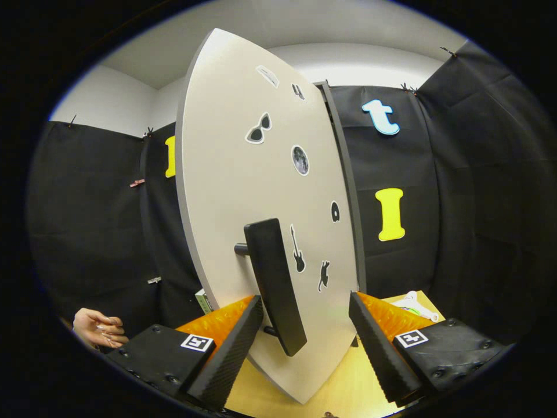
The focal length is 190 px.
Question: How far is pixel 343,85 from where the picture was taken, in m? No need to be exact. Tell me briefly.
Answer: 0.89 m, roughly.

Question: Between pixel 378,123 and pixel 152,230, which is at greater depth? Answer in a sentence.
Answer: Pixel 152,230 is further.

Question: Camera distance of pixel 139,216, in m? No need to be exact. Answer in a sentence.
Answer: It's about 0.95 m away.

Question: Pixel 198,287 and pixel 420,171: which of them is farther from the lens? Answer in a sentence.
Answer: Pixel 198,287 is more distant.

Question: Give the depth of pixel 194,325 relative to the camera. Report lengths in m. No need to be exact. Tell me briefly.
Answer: Approximately 0.09 m.

